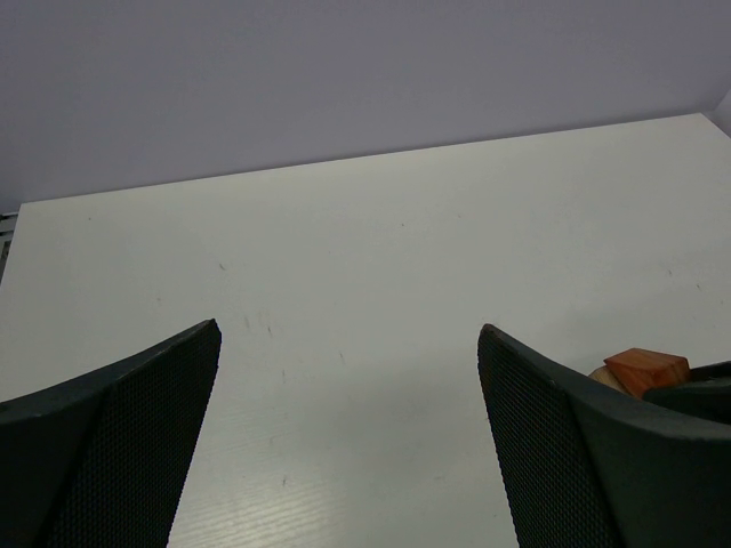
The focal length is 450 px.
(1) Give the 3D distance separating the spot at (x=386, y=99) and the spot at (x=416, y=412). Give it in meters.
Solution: 0.422 meters.
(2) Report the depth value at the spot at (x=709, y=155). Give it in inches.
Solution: 28.3 inches.
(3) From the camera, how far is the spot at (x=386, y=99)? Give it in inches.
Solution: 24.6 inches.
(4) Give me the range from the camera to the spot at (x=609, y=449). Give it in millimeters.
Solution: 68 millimeters.
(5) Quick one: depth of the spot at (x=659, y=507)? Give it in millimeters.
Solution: 59 millimeters.
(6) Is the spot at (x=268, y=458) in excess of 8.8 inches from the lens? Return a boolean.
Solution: True
